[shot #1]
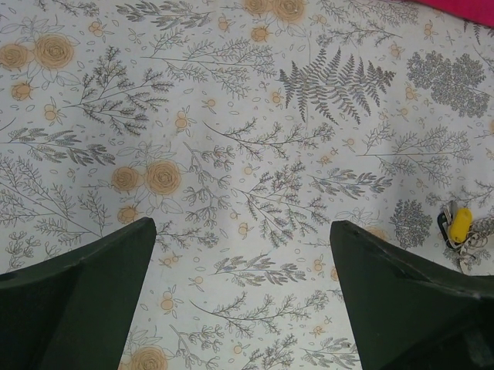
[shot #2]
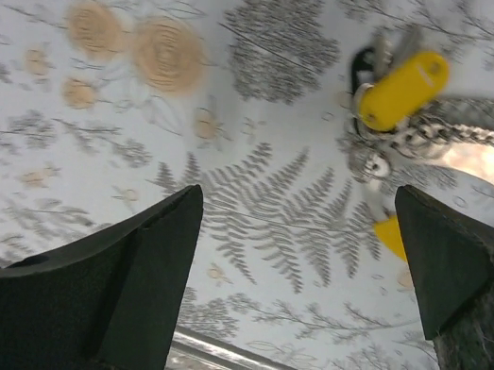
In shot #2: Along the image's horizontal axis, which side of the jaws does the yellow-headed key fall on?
right
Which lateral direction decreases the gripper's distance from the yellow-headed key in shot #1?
right
